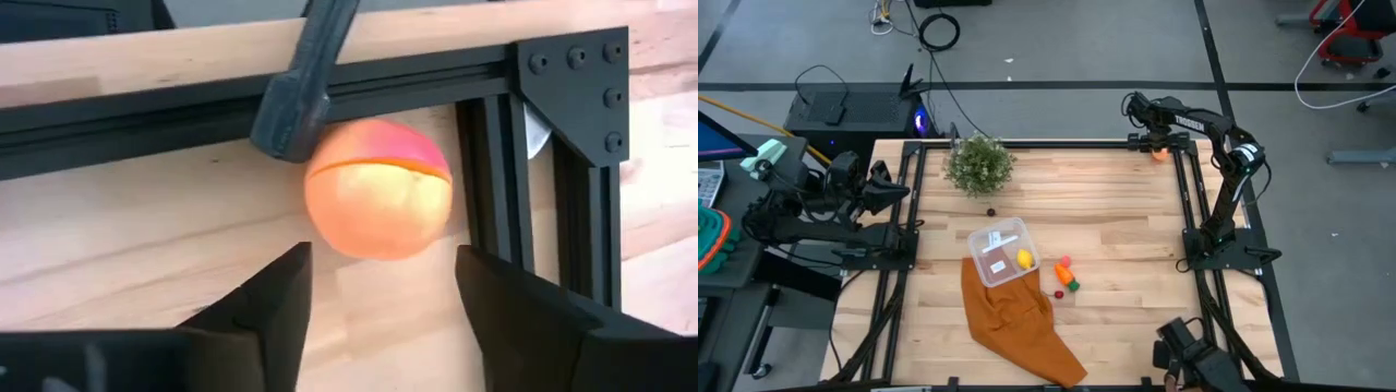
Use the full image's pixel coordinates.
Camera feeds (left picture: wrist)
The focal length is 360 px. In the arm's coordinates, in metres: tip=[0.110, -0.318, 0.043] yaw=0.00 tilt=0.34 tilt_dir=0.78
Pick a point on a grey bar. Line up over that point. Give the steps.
Grey bar: pixel (297, 104)
Where the gripper would land: (370, 251)
Gap right in the image: about -0.022 m
Gap up in the image: about 0.048 m
Image right, in the arm's axes = (cos(yaw), sin(yaw)) = (cos(0.00), sin(0.00)) = (1.000, 0.000)
Image up, in the arm's axes = (-sin(yaw), cos(yaw)) = (0.000, 1.000)
Move = gap right * image right + gap up * image up = -0.022 * (1.000, 0.000) + 0.048 * (0.000, 1.000) = (-0.022, 0.048) m
New position = tip + move = (0.110, -0.318) + (-0.022, 0.048) = (0.088, -0.270) m
Distance to move = sqrt((-0.022)^2 + 0.048^2) = 0.053 m
Lined up already (within 0.02 m)? 0.053 >= 0.02, so no
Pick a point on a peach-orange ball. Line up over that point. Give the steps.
Peach-orange ball: pixel (379, 204)
Where the gripper would land: (370, 251)
Gap right in the image: about 0.002 m
Gap up in the image: about 0.016 m
Image right, in the arm's axes = (cos(yaw), sin(yaw)) = (cos(0.00), sin(0.00)) = (1.000, 0.000)
Image up, in the arm's axes = (-sin(yaw), cos(yaw)) = (0.000, 1.000)
Move = gap right * image right + gap up * image up = 0.002 * (1.000, 0.000) + 0.016 * (0.000, 1.000) = (0.002, 0.016) m
New position = tip + move = (0.110, -0.318) + (0.002, 0.016) = (0.112, -0.302) m
Distance to move = sqrt(0.002^2 + 0.016^2) = 0.016 m
Lined up already (within 0.02 m)? 0.016 < 0.02, so yes
